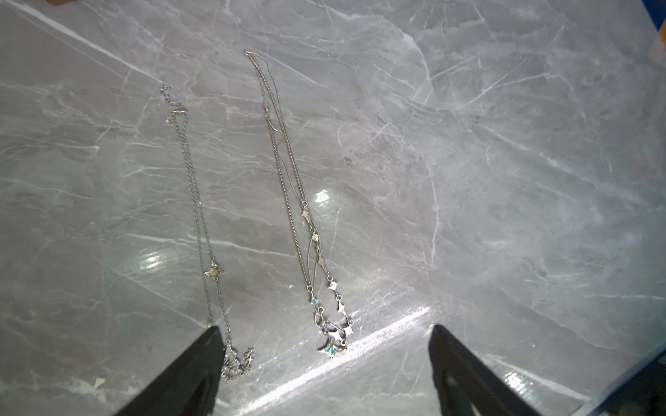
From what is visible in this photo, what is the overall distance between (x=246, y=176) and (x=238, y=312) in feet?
0.325

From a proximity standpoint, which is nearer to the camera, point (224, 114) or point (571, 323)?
point (224, 114)

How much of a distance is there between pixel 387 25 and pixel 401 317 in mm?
264

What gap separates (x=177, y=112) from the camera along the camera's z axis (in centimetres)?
18.6

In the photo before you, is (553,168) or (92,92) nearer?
(92,92)

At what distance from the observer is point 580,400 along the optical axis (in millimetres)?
230

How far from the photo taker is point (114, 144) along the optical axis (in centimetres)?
17.5

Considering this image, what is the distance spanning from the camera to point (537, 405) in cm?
22.0

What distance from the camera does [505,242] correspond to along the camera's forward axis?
23.6 cm

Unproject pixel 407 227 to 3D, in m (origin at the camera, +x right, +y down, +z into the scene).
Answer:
(0.066, 0.017, 0.216)

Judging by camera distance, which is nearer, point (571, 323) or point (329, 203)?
point (329, 203)

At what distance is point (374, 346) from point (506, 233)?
16.4 centimetres

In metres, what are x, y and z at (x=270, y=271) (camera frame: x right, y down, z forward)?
(-0.049, 0.047, 0.187)

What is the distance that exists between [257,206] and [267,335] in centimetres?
9.3

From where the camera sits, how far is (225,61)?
0.201 m

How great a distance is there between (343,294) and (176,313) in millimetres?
124

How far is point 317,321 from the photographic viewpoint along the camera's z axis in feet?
0.622

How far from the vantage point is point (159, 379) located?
6.6 cm

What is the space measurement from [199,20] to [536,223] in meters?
0.366

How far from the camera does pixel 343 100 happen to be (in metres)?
0.219

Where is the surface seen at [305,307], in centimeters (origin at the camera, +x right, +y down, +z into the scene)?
(-2.2, 7.4, 18.9)
